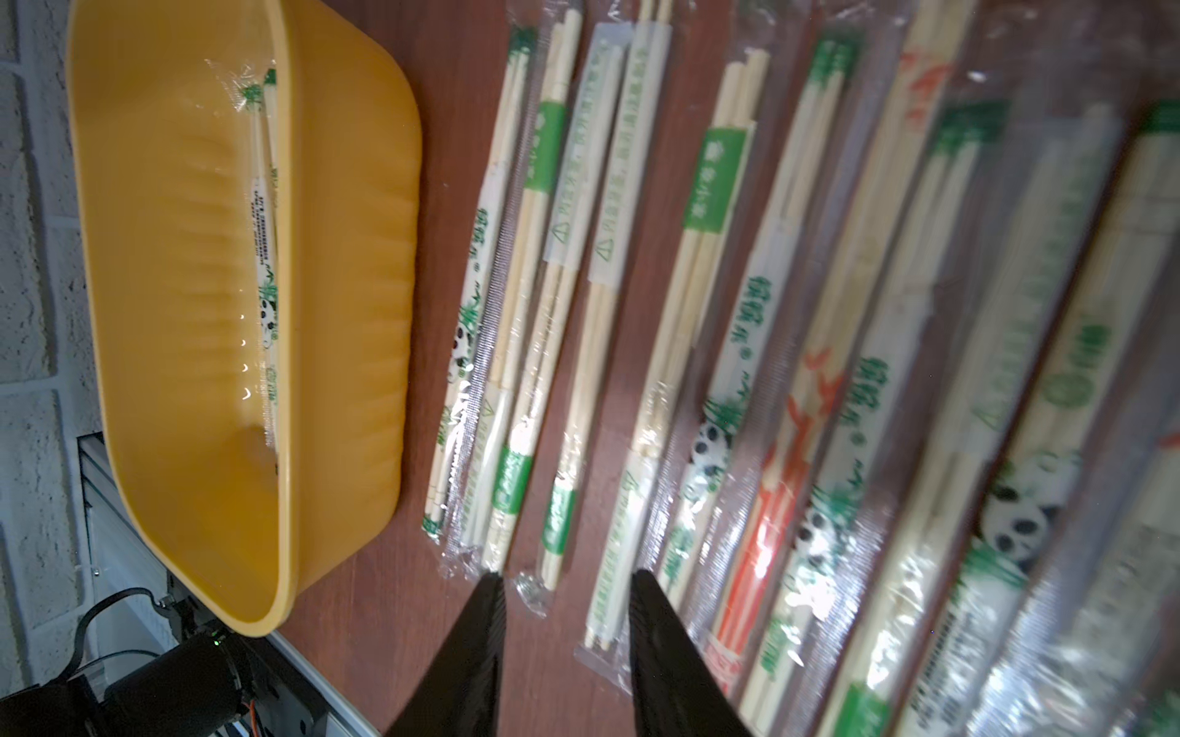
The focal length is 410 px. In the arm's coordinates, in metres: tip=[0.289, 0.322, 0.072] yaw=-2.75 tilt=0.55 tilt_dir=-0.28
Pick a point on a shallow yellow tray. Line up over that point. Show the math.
Shallow yellow tray: pixel (243, 530)
Going straight down, the gripper lands at: (648, 501)
Error right in the image ≈ -0.217 m
Error up in the image ≈ -0.051 m
Image right, in the arm's axes = (cos(yaw), sin(yaw)) = (cos(-2.75), sin(-2.75)) = (-0.924, -0.382)
Image up, in the arm's axes = (-sin(yaw), cos(yaw)) = (0.382, -0.924)
Move = error right × image right + error up × image up = -0.217 × (-0.924, -0.382) + (-0.051) × (0.382, -0.924) = (0.181, 0.130) m
Goal = tip + move = (0.289, 0.322) + (0.181, 0.130) = (0.470, 0.452) m
Length of the move = √(0.181² + 0.130²) = 0.223 m
Lined up to begin with (within 0.02 m)? 0.223 ≥ 0.02, so no
